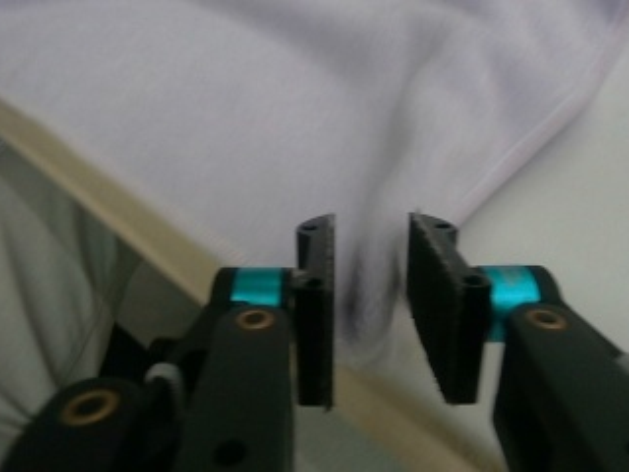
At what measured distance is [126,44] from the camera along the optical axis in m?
0.219

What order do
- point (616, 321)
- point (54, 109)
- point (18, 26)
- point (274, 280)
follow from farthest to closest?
point (18, 26) > point (54, 109) > point (616, 321) > point (274, 280)

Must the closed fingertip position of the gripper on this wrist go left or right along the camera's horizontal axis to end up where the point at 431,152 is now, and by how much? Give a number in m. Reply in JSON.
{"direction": "right", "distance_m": 0.030}

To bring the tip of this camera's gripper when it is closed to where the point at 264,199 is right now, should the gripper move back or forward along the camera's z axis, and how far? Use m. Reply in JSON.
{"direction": "forward", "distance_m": 0.054}

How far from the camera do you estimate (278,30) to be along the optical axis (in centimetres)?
20.9

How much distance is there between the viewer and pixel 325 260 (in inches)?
3.30

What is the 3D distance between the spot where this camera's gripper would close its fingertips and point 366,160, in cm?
6.7

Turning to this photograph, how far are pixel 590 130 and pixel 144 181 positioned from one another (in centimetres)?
18.1

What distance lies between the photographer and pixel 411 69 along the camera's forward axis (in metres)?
0.181

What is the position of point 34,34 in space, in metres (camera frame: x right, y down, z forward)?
(-0.149, -0.107, 0.230)

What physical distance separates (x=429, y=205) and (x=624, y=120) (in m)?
0.091

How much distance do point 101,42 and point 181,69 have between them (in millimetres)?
53

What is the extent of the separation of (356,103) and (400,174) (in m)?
0.048

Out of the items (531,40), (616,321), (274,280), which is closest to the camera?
(274,280)

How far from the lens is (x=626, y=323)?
0.142m

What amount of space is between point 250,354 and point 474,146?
0.132 m

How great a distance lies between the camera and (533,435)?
0.199ft

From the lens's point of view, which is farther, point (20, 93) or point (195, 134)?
point (20, 93)

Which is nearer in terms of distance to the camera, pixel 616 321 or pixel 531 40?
pixel 616 321

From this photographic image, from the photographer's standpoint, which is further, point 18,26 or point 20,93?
point 18,26

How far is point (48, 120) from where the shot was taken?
19.8cm

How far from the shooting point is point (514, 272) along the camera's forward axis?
7.9 centimetres

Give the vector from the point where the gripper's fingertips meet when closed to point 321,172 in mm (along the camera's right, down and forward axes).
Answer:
(-9, -32, 57)

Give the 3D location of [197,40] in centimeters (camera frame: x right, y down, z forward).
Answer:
(-5.8, -9.8, 21.5)

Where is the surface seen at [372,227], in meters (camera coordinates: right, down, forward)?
(0.020, -0.003, 0.143)

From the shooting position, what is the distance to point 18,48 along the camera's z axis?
226 millimetres

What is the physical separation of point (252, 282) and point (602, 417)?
0.184 feet
